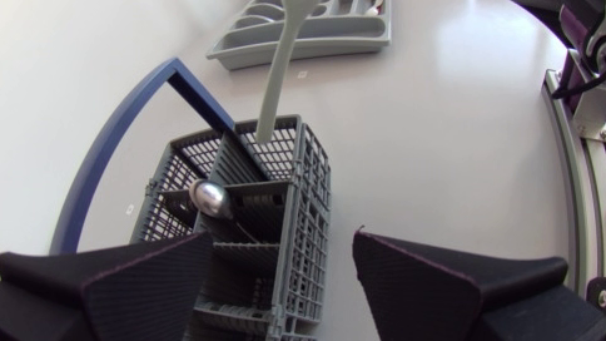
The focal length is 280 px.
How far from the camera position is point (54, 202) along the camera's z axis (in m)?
0.48

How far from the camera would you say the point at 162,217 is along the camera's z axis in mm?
252

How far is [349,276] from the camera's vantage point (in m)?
0.26

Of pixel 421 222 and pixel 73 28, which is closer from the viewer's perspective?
pixel 421 222

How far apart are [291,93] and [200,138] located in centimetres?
21.8

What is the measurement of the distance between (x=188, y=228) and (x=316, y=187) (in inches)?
5.67

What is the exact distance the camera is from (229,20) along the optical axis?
0.77 m

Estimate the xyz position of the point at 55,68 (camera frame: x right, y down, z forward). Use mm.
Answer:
(-571, -238, 441)

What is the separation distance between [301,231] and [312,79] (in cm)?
32.0

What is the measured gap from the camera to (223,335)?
0.21m

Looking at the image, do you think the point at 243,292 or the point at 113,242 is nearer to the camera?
the point at 243,292

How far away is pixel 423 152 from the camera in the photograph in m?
0.31

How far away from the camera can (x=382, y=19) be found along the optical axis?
1.432 feet

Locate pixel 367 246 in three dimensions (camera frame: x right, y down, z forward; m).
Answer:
(0.022, 0.025, 0.091)

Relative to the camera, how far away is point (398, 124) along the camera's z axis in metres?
0.34

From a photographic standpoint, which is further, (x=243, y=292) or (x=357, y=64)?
(x=357, y=64)

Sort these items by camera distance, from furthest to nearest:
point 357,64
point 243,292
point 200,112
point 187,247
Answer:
point 357,64 > point 243,292 > point 200,112 > point 187,247

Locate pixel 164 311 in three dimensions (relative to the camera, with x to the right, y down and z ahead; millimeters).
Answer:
(-37, 38, 63)

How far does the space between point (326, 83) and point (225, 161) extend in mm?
252

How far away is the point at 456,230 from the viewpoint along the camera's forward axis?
0.25 metres

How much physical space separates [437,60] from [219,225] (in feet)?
1.28

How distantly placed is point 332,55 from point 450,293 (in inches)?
18.88

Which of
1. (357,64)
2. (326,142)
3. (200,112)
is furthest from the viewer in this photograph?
(357,64)
